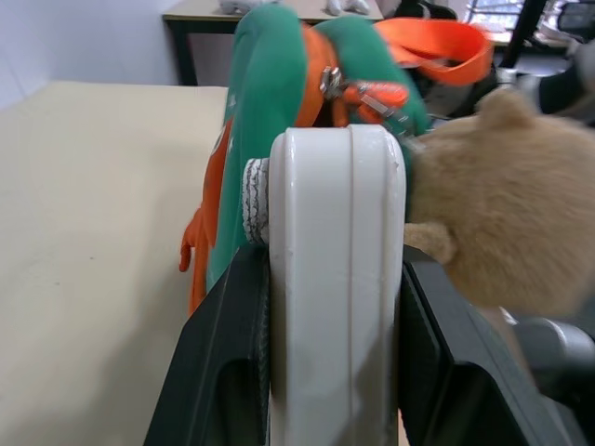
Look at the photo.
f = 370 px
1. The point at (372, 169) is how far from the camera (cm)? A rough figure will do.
7
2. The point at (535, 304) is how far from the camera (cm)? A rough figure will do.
13
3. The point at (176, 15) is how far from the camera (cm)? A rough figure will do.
97
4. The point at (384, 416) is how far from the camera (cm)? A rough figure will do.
7
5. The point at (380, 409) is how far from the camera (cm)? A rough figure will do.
7
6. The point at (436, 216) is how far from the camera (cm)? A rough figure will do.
14
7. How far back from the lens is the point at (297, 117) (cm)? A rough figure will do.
13
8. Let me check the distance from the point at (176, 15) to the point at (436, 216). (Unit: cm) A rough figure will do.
107
